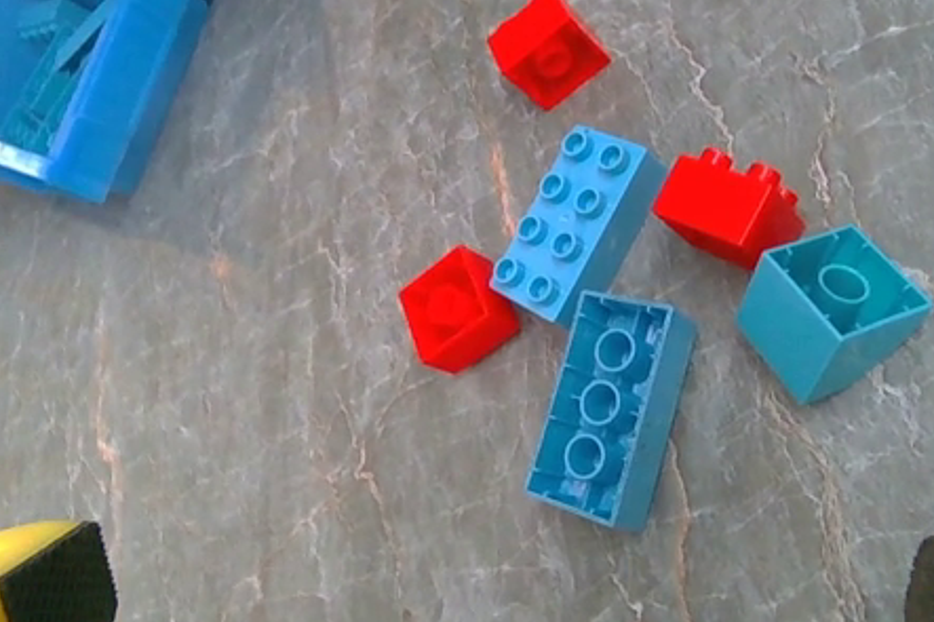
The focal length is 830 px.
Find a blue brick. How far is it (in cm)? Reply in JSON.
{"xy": [629, 348], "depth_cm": 25.4}
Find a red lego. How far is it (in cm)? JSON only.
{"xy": [545, 51], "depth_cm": 29.4}
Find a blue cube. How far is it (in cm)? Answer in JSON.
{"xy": [582, 222], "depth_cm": 26.9}
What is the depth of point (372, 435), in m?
0.318
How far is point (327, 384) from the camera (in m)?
0.342
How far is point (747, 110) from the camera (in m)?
0.270
